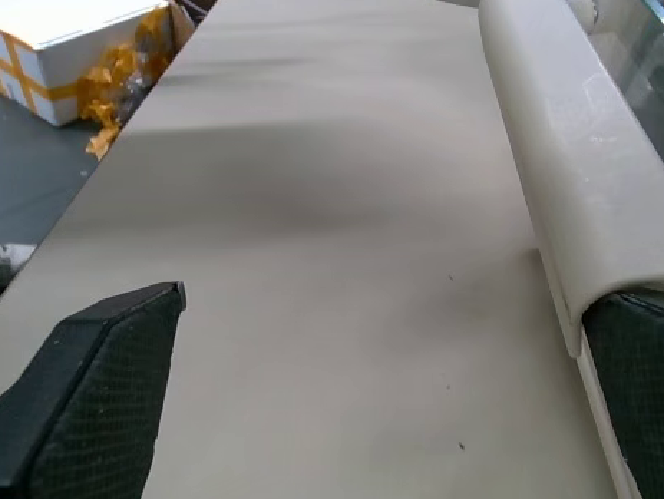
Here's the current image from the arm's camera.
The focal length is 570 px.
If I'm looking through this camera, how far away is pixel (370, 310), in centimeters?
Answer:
24.4 centimeters, roughly.
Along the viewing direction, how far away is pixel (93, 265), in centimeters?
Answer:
Pixel (93, 265) sits about 25.3 centimeters away.
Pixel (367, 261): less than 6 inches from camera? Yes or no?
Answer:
no
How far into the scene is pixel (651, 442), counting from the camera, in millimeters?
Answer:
Looks like 73 millimeters.
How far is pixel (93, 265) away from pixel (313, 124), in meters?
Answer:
0.157 meters
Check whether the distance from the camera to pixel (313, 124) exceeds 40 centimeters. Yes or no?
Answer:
no
